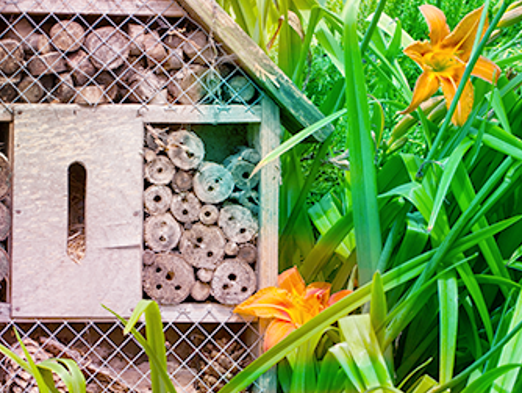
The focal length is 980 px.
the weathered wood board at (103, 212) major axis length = 0.200 metres
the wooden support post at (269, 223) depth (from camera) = 0.951 metres
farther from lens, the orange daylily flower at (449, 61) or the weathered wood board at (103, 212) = the weathered wood board
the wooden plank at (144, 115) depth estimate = 0.943 metres
